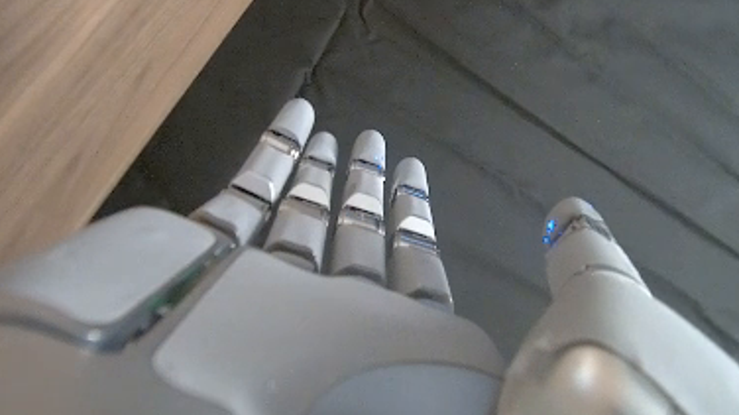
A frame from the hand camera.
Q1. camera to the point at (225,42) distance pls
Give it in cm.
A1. Roughly 49.6cm.

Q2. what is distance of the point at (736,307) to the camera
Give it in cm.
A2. 55.5cm or so.

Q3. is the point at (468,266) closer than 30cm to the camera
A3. No.

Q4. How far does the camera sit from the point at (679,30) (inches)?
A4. 22.1in or so.

